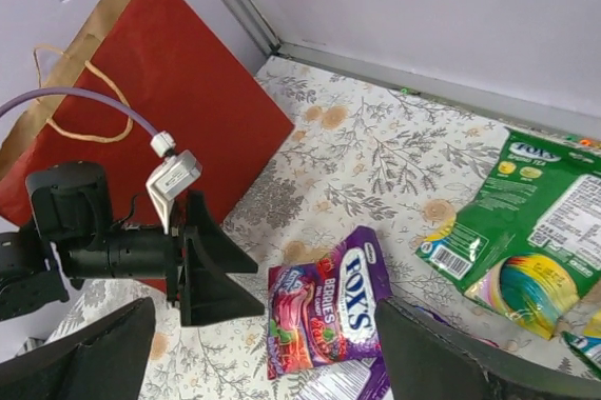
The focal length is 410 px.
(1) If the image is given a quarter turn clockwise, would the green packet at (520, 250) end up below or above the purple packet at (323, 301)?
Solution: below
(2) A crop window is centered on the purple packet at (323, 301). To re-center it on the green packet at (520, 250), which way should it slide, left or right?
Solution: right
